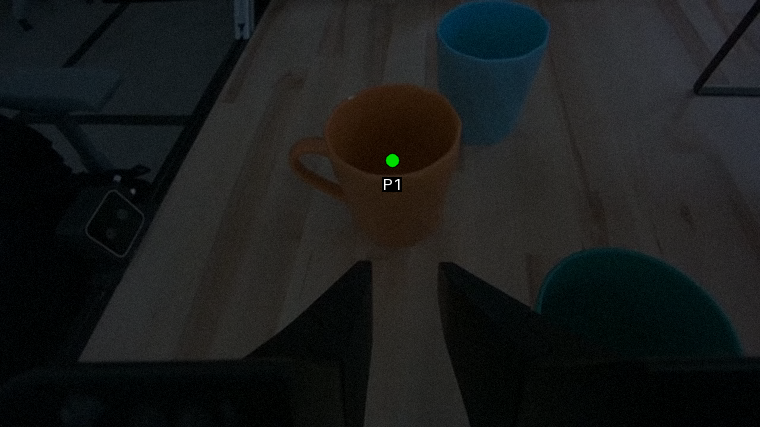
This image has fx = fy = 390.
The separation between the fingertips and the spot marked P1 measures 207 mm.
